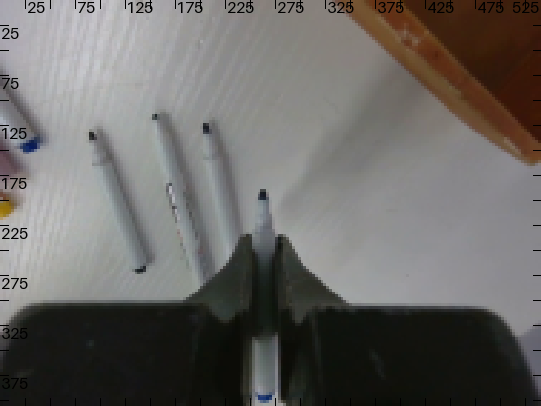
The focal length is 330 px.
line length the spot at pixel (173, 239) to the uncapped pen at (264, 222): 9.1 centimetres
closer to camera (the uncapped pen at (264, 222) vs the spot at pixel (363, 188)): the uncapped pen at (264, 222)
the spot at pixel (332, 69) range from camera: 14.1 centimetres
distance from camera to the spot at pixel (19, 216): 18.3 centimetres
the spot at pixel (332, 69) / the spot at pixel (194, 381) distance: 13.5 centimetres
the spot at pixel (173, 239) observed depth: 19.0 centimetres
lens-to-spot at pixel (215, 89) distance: 14.6 centimetres
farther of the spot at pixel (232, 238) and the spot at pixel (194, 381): the spot at pixel (232, 238)
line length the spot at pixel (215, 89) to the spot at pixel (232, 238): 7.8 centimetres
